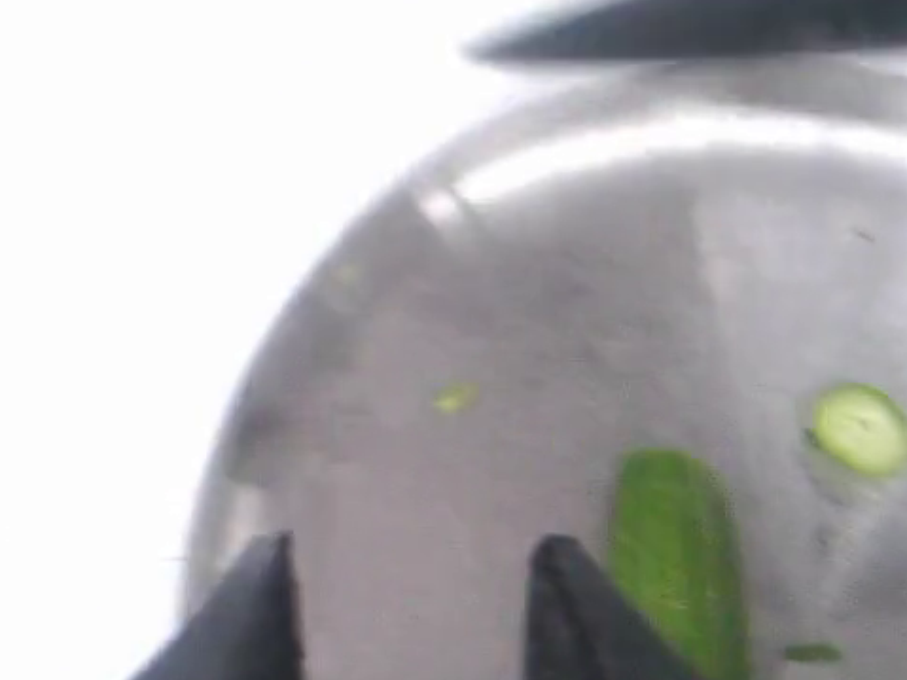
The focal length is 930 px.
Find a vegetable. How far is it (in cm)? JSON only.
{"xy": [860, 427], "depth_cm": 21.9}
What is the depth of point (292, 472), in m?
0.229
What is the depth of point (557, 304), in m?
0.242
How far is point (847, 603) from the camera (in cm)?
20.6
